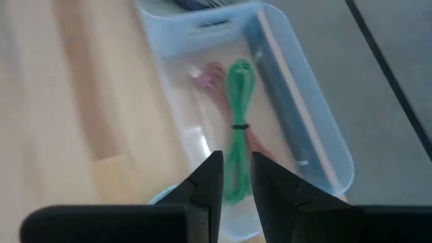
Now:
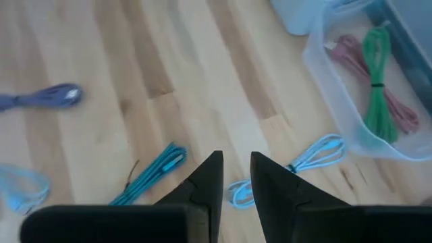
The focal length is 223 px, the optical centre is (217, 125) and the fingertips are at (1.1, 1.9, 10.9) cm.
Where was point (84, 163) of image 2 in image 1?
out of view
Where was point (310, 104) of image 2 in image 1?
[162, 142]
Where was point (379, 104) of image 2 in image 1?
[238, 149]
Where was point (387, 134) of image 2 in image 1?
[239, 193]
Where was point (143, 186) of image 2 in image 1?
out of view
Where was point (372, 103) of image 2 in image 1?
[232, 147]
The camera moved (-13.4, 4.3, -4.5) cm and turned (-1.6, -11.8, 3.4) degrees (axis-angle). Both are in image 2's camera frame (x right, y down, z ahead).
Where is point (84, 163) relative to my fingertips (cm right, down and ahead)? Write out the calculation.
Match in image 1: out of view, so can't triangulate
Depth by eye ≈ 29.2 cm
Right of the camera ≈ -17.6 cm
Down from the camera ≈ 5.1 cm
From the fingertips = (right, down, depth) - fingertips = (-17.6, 5.1, 29.2) - (1.1, 1.9, 10.9) = (-18.7, 3.2, 18.3) cm
Would closing now pinch that exact spot? no
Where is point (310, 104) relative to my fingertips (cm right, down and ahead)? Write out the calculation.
Match in image 1: (162, 142)
Lens distortion: small
Without the rotation = (162, 142) rotated by (1.6, 11.8, -3.4) degrees = (210, 137)
Disparity in x = 210 - 310 = -100 px
Pixels from centre = 210 - 217 = -7 px
Depth = (focal length * move right - pixels from centre * move ahead) / disparity = (223 * (-13.4) - (-7) * (-4.5)) / (-100) = (-2988.2 - 31.5) / (-100) = -3019.7 / (-100) = 30.2 cm
Right of the camera = (x - centre x) * depth / focal length = (310 - 217) * 30.2 / 223 = 12.6 cm
Down from the camera = (y - centre y) * depth / focal length = (104 - 125) * 30.2 / 223 = -2.8 cm
From the fingertips = (right, down, depth) - fingertips = (12.6, -2.8, 30.2) - (1.1, 1.9, 10.9) = (11.5, -4.7, 19.3) cm
Would closing now pinch that exact spot? no
